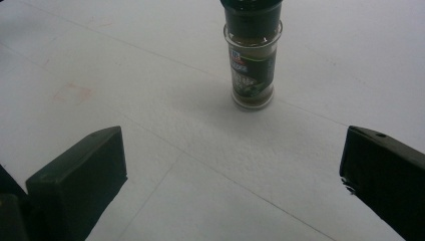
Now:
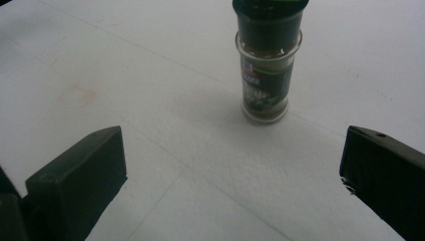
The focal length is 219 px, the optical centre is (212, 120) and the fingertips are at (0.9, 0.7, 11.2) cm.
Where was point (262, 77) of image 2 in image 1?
[249, 64]
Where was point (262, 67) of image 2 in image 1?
[248, 55]
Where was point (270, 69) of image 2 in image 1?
[255, 57]
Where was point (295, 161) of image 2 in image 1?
[282, 141]
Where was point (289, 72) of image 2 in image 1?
[272, 60]
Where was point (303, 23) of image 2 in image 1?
[283, 16]
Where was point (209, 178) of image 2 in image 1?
[205, 161]
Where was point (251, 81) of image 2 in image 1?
[239, 69]
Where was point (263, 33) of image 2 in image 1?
[247, 23]
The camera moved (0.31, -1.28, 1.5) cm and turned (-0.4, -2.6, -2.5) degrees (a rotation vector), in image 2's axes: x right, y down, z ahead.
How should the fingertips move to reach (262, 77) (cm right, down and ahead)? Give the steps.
Same point in image 1: (249, 64)
Lens distortion: small
With the camera's turn undone = (249, 64) rotated by (0.4, 2.6, 2.5) degrees = (262, 64)
Parallax in y = 64 − 77 = -13 px
Pixels from centre = 64 − 120 = -56 px
Depth = (focal length × move down − pixels from centre × move ahead) / parallax = (219 × (-1.28) − (-56) × 1.5) / (-13) = (-280.32 − (-84)) / (-13) = -196.32 / (-13) = 15.1 cm
Right of the camera = (x − centre x) × depth / focal length = (262 − 212) × 15.1 / 219 = 3.4 cm
Down from the camera = (y − centre y) × depth / focal length = (77 − 120) × 15.1 / 219 = -3.0 cm
From the fingertips = (right, down, depth) − fingertips = (3.4, -3.0, 15.1) − (0.9, 0.7, 11.2) = (2.5, -3.7, 3.9) cm
Between the fingers? no
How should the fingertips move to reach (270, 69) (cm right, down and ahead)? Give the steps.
Same point in image 1: (255, 57)
Lens distortion: small, but the point shifts too little to triangulate reliably
Estimated depth ≈ 14.2 cm
Right of the camera = (x − centre x) × depth / focal length = (270 − 212) × 14.2 / 219 = 3.8 cm
Down from the camera = (y − centre y) × depth / focal length = (69 − 120) × 14.2 / 219 = -3.3 cm
From the fingertips = (right, down, depth) − fingertips = (3.8, -3.3, 14.2) − (0.9, 0.7, 11.2) = (2.9, -4.0, 3.0) cm
Between the fingers? no
